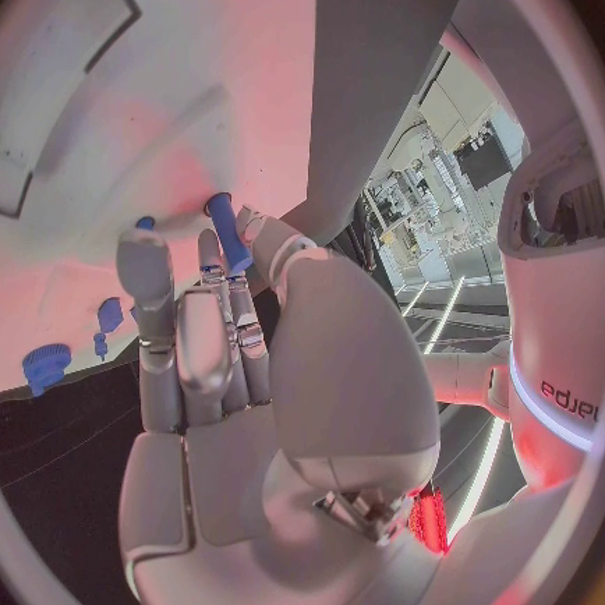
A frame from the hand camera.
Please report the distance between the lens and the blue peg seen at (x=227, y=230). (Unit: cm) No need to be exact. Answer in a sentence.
The estimated depth of the blue peg seen at (x=227, y=230) from the camera is 11 centimeters.
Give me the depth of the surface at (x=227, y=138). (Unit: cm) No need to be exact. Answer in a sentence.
Relative to the camera, the surface at (x=227, y=138) sits at a depth of 8 centimeters.
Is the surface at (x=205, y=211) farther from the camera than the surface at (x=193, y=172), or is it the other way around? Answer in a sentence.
Between the surface at (x=193, y=172) and the surface at (x=205, y=211), the one that lies farther from the camera is the surface at (x=205, y=211).
